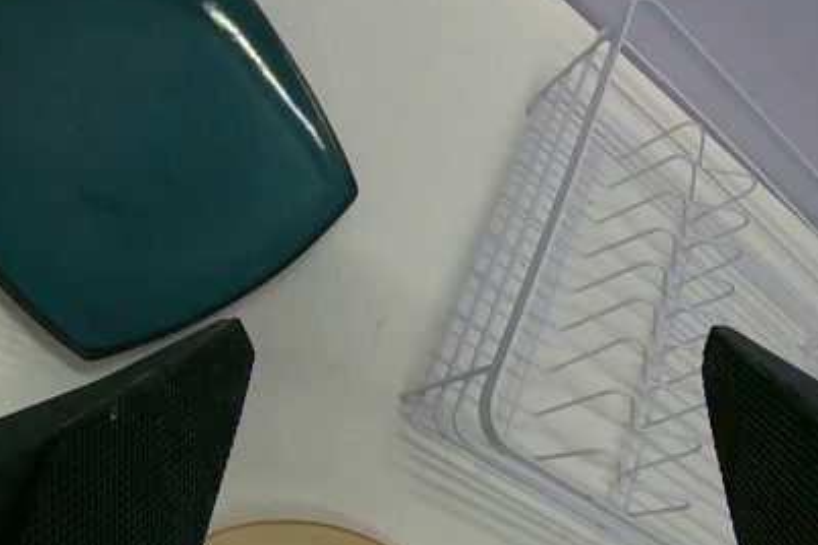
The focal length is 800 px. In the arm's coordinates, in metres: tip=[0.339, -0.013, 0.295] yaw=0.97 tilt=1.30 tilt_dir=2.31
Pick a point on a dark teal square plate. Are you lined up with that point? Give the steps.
Dark teal square plate: pixel (96, 102)
Where the gripper would land if it went straight down: (103, 435)
Error right in the image ≈ -0.031 m
Error up in the image ≈ 0.152 m
Image right, in the arm's axes = (cos(yaw), sin(yaw)) = (cos(0.97), sin(0.97)) = (0.565, 0.825)
Image up, in the arm's axes = (-sin(yaw), cos(yaw)) = (-0.825, 0.565)
Move = error right × image right + error up × image up = -0.031 × (0.565, 0.825) + 0.152 × (-0.825, 0.565) = (-0.143, 0.060) m
Target = tip + move = (0.339, -0.013) + (-0.143, 0.060) = (0.196, 0.047) m
Distance to move = √((-0.143)² + 0.060²) = 0.155 m
Lined up (within 0.02 m)? 0.155 ≥ 0.02, so no
